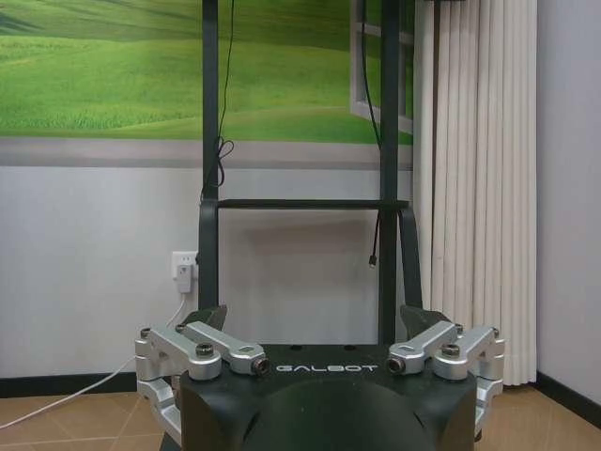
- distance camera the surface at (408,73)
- 116.0 cm.
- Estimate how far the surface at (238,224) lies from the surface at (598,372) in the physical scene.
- 106.0 cm.
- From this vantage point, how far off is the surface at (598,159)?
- 93.7 cm.
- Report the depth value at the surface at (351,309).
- 119.9 cm.
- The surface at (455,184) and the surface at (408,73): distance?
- 39.3 cm.
